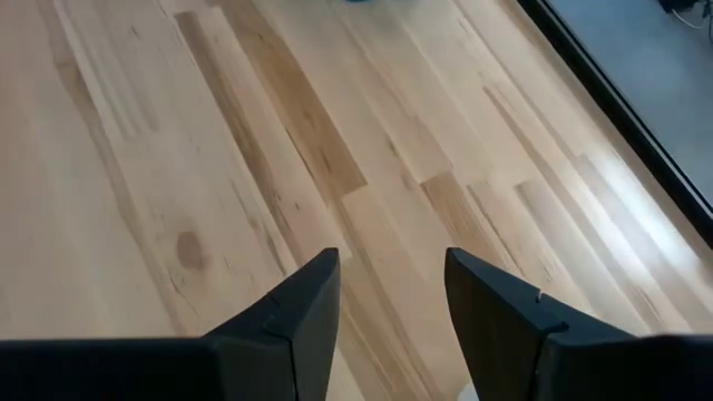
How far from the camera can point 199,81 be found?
321 millimetres

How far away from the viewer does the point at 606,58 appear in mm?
2051

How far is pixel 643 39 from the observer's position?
219.6 centimetres

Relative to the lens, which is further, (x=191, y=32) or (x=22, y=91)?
(x=191, y=32)

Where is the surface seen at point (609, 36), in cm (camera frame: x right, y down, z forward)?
(146.2, -98.0, 213.2)

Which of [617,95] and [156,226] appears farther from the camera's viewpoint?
[617,95]

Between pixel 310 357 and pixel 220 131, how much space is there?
0.280 meters

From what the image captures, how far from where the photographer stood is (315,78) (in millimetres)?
352

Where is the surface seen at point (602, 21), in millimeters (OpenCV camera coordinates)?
(1437, -1083, 2164)

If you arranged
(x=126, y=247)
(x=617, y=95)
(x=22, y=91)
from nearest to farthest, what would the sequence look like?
(x=126, y=247)
(x=22, y=91)
(x=617, y=95)

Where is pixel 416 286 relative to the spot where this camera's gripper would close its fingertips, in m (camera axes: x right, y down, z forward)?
(0.032, 0.054, 0.192)

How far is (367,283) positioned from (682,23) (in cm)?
317.8

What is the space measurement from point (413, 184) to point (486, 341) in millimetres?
262

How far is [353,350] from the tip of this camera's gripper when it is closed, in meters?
0.189

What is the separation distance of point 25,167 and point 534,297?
0.344m

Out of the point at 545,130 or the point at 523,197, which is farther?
the point at 545,130

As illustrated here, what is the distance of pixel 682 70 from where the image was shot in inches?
85.41

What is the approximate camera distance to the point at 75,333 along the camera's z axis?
0.767ft

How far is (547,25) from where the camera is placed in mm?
457

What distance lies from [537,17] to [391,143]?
0.293 m

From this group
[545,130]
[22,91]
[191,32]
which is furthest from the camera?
[545,130]

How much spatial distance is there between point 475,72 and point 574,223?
0.638 ft

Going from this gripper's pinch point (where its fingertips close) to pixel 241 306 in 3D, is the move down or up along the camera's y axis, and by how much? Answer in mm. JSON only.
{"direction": "down", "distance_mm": 60}

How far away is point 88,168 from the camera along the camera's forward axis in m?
0.272

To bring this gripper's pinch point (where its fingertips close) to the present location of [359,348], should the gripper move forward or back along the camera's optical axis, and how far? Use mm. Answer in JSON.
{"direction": "forward", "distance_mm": 164}

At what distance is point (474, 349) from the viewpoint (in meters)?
0.084

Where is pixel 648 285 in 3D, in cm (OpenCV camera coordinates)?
(28.6, 8.6, 36.0)
